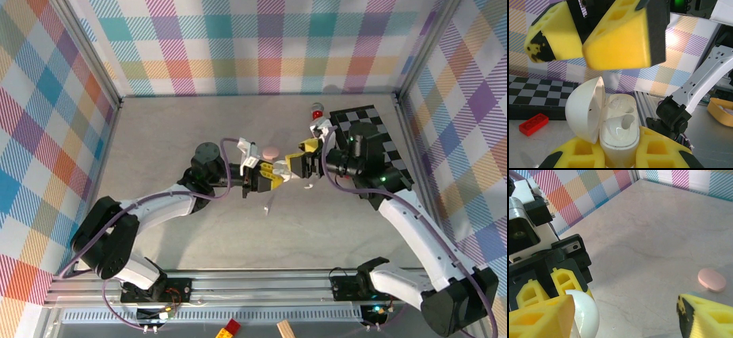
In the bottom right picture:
| the pink pebble-shaped case @ (712,280) depth value | 34.5 cm |
| the pink pebble-shaped case @ (712,280) left/right from fingers | Right: 19.8 cm |
